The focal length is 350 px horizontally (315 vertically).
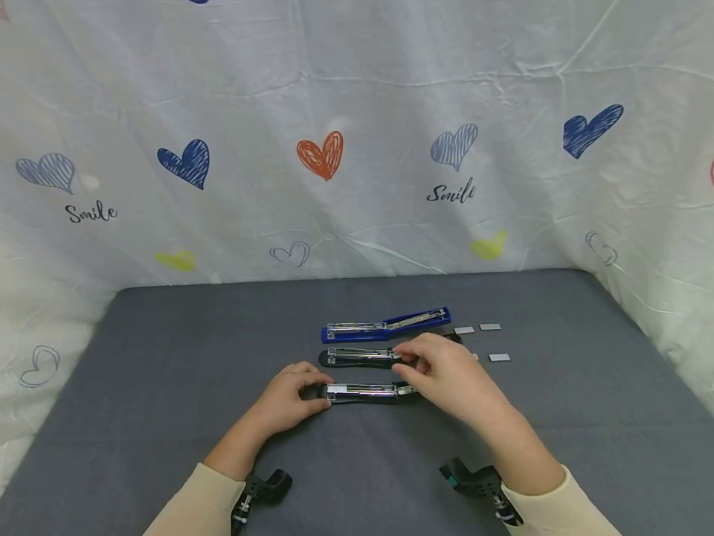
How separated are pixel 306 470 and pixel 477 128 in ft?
1.91

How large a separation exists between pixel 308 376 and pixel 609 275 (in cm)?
58.6

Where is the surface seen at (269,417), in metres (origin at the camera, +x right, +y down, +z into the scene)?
(-0.119, 0.223, 0.466)

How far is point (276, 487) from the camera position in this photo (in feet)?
1.41

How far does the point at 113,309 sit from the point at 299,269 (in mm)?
399

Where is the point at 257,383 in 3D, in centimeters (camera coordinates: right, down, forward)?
(-16.6, 21.3, 57.1)

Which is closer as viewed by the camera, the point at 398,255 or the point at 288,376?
the point at 288,376

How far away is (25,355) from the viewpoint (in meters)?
0.48

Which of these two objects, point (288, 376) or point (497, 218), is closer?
point (288, 376)

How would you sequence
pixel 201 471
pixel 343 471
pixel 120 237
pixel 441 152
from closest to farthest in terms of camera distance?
pixel 201 471 < pixel 343 471 < pixel 441 152 < pixel 120 237

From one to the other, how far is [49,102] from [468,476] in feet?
2.28

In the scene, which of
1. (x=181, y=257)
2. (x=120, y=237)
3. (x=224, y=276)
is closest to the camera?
(x=120, y=237)

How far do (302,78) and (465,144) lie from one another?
0.26m

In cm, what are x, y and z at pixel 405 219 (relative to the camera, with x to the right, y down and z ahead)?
(8.5, -9.6, 64.4)

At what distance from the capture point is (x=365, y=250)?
26.82 inches

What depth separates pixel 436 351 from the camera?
1.405ft

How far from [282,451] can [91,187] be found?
525mm

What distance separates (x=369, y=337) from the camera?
617 millimetres

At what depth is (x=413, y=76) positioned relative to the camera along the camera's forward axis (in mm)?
439

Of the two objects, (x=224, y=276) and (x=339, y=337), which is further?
(x=224, y=276)

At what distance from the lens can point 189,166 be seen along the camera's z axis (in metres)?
0.49

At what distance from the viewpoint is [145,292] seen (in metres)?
0.72

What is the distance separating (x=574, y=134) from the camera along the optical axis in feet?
1.84
